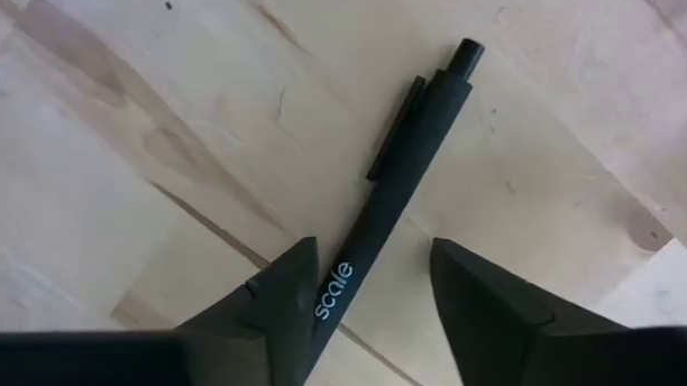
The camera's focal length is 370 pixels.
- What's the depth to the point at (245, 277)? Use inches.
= 3.8
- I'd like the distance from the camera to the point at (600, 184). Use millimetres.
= 91
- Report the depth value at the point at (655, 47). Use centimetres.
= 8.3
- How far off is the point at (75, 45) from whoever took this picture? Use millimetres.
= 83
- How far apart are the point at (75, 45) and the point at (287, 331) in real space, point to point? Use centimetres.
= 8.0
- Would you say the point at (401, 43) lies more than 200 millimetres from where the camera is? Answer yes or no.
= no
